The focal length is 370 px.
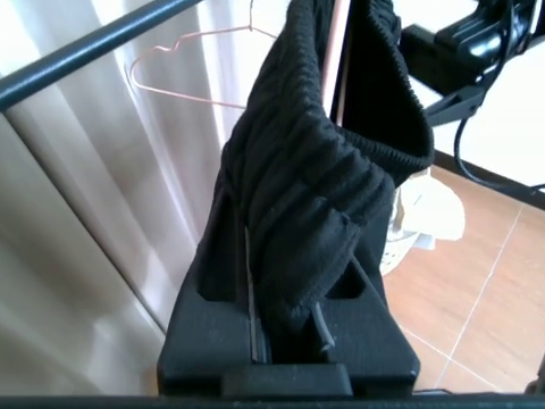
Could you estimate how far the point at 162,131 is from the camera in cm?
83.7

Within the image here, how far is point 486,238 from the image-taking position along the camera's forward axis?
5.229ft

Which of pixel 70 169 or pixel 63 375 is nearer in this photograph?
pixel 70 169

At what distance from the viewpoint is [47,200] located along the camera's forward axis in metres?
0.627

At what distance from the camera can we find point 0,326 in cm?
65.4

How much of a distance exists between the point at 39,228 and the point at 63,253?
88mm

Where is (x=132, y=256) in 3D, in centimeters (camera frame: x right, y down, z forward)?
(-34.7, 12.7, 89.7)

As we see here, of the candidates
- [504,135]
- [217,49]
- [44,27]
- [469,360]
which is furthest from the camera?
[504,135]

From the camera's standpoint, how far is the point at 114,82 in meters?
0.619

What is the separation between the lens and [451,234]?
3.948 feet

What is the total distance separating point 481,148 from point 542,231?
0.405m

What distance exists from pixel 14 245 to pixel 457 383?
4.328 ft

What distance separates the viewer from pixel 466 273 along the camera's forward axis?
58.88 inches

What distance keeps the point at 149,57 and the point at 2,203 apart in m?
0.384

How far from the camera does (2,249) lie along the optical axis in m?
0.620

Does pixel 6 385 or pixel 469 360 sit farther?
pixel 469 360

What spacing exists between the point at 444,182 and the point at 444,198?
21.36 inches

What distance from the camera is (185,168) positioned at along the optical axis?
989mm

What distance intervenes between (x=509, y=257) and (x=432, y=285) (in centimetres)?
33.9

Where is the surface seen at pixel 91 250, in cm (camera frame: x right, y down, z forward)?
(-38.6, 9.7, 76.5)

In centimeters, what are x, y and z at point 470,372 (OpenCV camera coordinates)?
(63.8, 54.4, 127.0)

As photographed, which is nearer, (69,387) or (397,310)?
(69,387)

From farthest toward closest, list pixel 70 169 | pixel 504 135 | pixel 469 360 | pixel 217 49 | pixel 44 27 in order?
pixel 504 135, pixel 469 360, pixel 217 49, pixel 70 169, pixel 44 27
